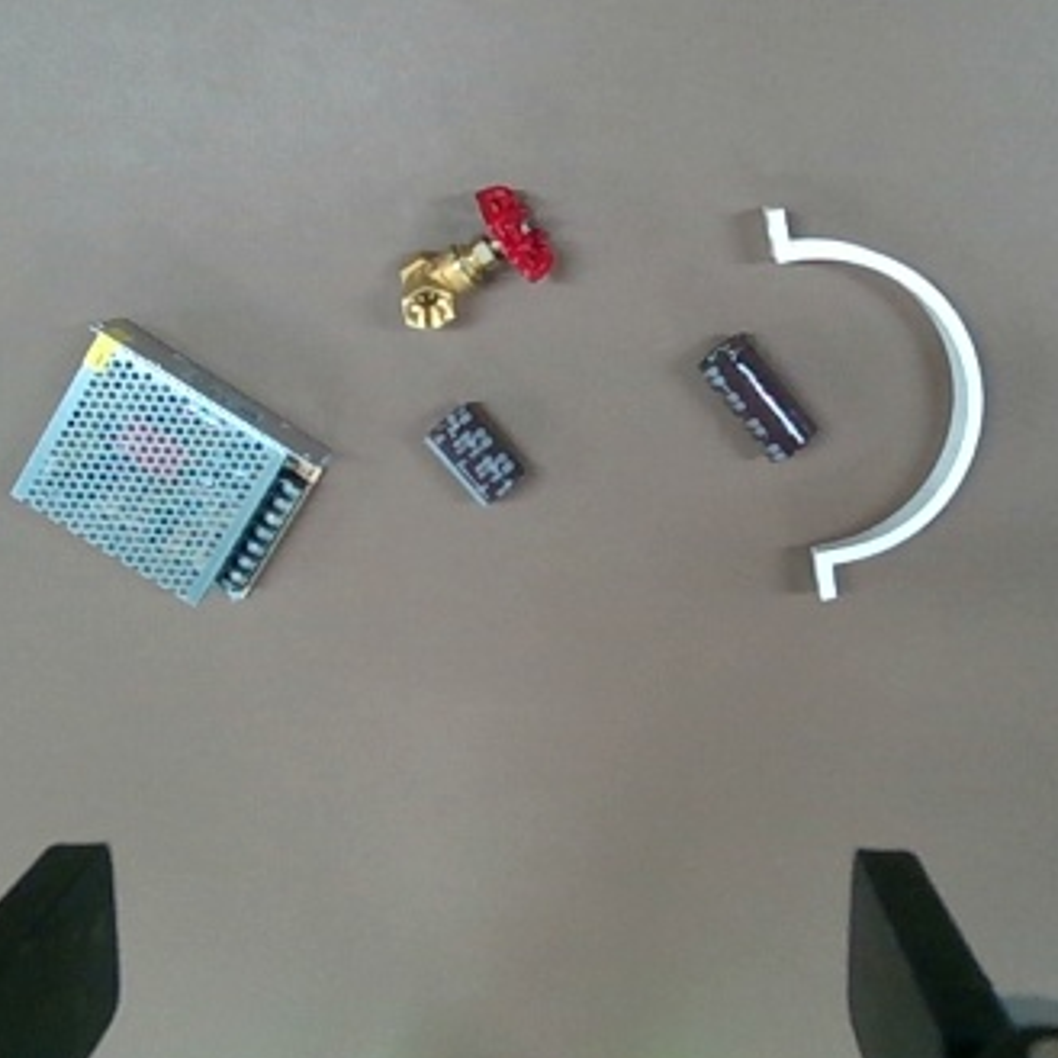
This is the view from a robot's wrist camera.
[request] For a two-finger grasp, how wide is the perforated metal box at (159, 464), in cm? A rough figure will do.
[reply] 13 centimeters
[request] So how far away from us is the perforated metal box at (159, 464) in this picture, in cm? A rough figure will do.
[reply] 62 centimeters
